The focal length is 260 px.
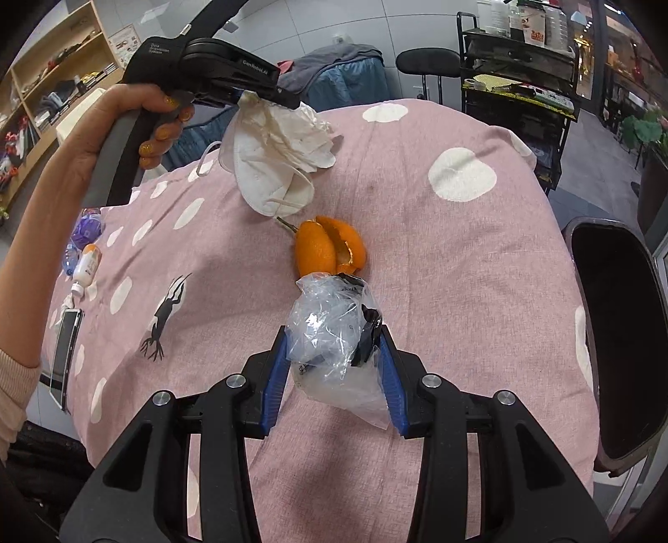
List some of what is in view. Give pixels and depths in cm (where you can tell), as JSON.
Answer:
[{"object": "wooden shelves", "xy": [45, 84]}, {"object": "phone", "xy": [64, 355]}, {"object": "small white-and-orange bottle", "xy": [85, 267]}, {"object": "white face mask", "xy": [266, 176], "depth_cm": 24.0}, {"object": "crinkled clear plastic bag", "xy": [325, 330]}, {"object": "purple wrapper", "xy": [85, 230]}]

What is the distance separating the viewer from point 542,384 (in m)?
0.099

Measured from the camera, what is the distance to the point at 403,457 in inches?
4.12

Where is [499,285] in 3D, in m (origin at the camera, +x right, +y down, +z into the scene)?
(0.111, 0.010, 0.147)

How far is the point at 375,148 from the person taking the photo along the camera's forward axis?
0.266 m

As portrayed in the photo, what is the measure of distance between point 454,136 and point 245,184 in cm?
23.0

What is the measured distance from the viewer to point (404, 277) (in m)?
0.206

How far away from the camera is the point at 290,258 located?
24.7 centimetres

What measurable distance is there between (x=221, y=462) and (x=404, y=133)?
0.319 meters

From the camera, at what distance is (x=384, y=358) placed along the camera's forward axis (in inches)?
3.80

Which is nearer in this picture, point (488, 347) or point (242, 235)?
point (488, 347)

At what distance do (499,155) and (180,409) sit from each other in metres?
0.321

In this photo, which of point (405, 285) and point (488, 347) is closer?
point (488, 347)

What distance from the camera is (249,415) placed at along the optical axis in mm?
63

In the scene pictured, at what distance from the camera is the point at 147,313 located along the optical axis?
9.96 inches

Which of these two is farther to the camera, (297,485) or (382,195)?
(382,195)

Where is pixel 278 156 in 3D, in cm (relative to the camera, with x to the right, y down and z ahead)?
(-5.8, -11.5, 23.8)

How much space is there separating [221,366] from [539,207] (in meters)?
0.303
